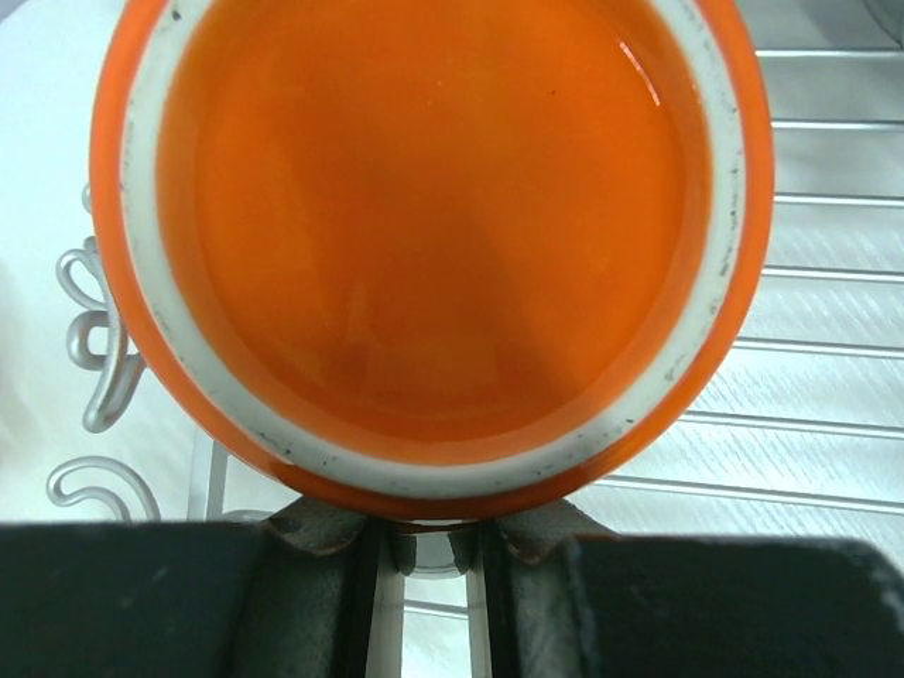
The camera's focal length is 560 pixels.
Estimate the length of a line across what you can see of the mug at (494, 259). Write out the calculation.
True size ≈ 9.7 cm
Edges: (102, 259), (762, 259)
Apparent size = 762 - 102 = 660 px
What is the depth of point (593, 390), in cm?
8.8
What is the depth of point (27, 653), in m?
0.030
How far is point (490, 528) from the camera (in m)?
0.073
